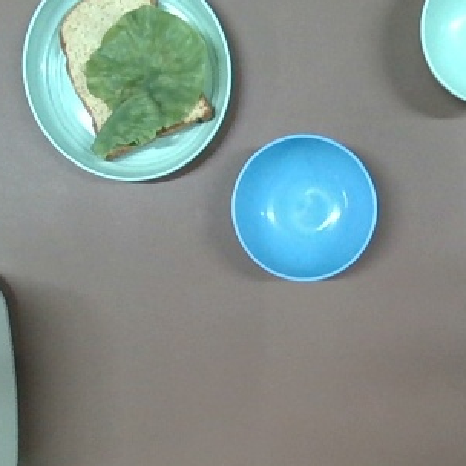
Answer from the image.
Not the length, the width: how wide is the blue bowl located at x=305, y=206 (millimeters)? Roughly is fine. 136
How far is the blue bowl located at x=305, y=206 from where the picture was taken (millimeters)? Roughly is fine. 596
